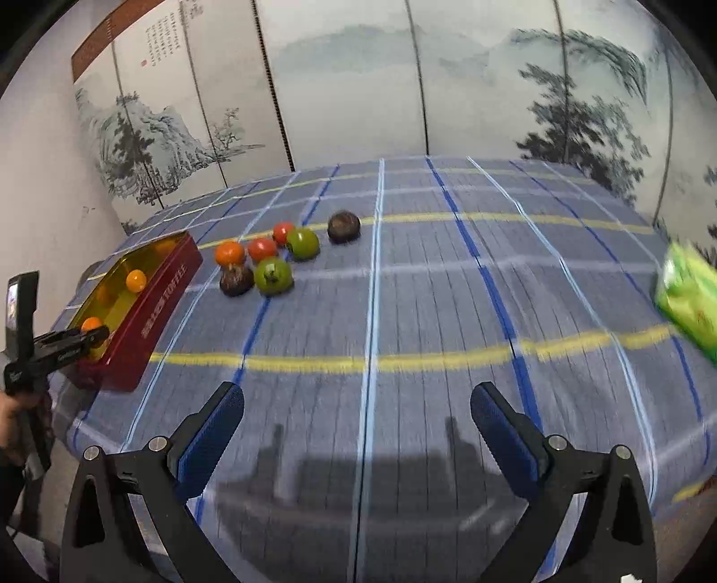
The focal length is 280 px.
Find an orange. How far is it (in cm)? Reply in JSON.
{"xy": [135, 282], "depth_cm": 31.8}
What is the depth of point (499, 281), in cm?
22.8
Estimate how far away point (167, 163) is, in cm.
109.2
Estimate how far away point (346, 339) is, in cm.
21.3
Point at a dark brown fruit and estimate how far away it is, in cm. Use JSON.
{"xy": [344, 225], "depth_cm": 30.8}
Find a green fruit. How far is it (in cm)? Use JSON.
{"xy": [272, 276], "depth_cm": 24.9}
